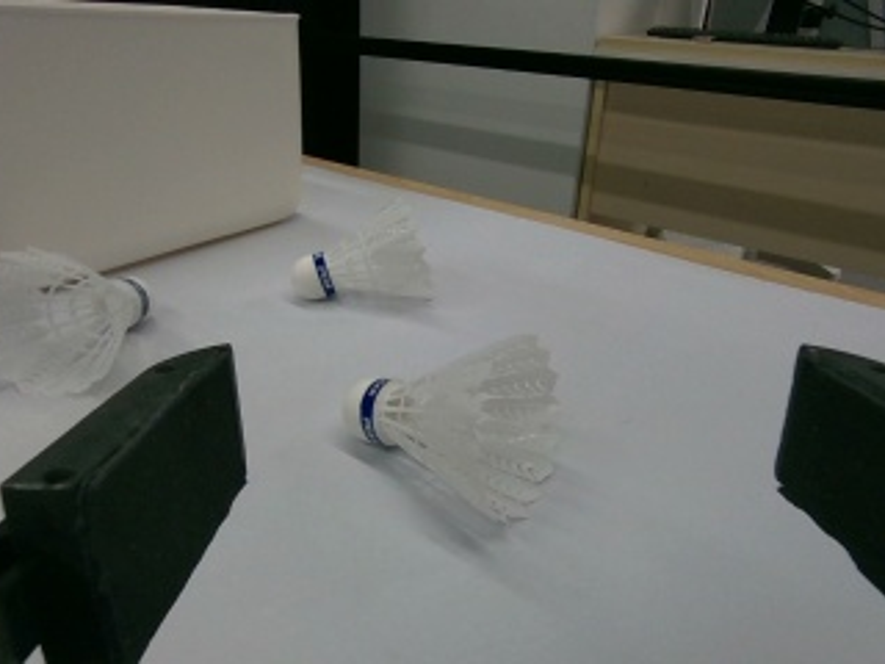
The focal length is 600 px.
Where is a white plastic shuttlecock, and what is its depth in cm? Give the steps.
Pixel: (31, 330)
Edge pixels: (30, 390), (71, 261)
Size in the image = √((71 − 30)² + (390 − 261)²) = 135 px
Actual size ≈ 6.1 cm
Depth = focal length × actual size ÷ size in the image = 600 × 6.1 ÷ 135 = 27.1 cm
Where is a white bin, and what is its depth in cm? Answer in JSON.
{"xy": [87, 125], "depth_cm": 32.7}
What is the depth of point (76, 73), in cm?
31.4
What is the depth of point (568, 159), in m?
1.538
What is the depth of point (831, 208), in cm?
126.2
